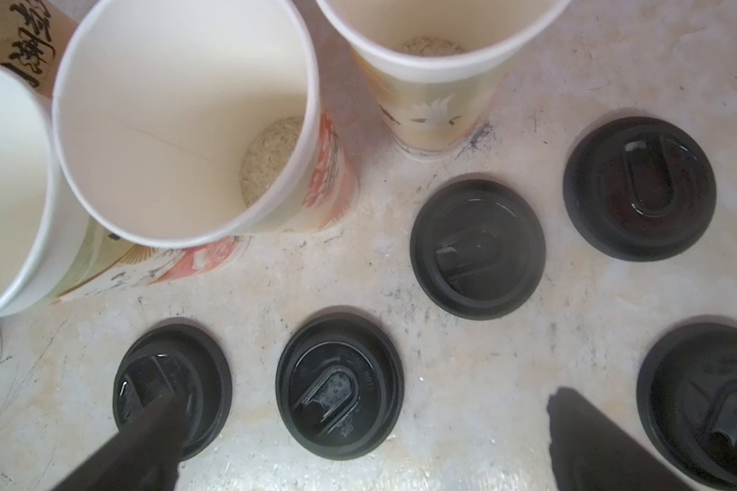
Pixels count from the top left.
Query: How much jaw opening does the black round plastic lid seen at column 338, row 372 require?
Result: 8.6cm
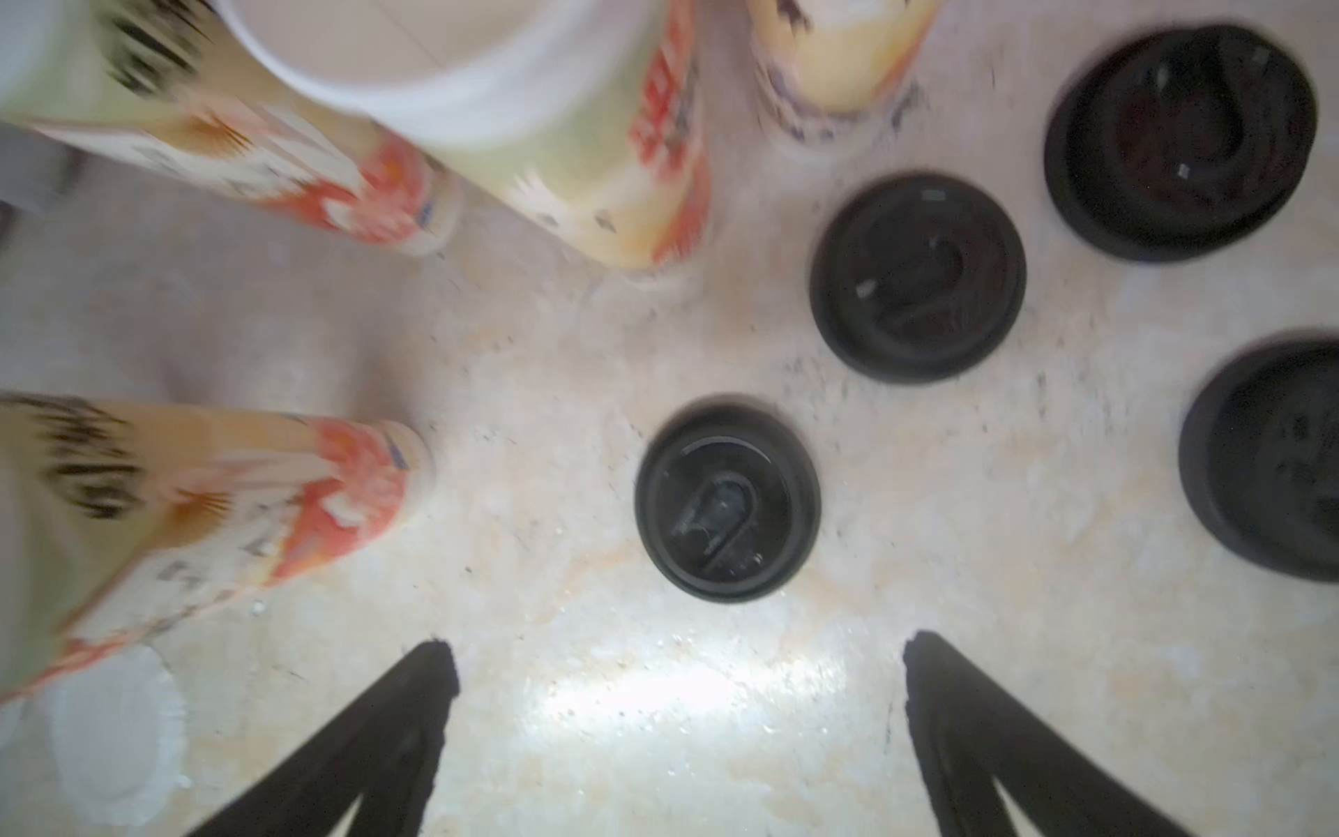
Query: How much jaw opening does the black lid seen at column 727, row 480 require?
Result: 8.6cm
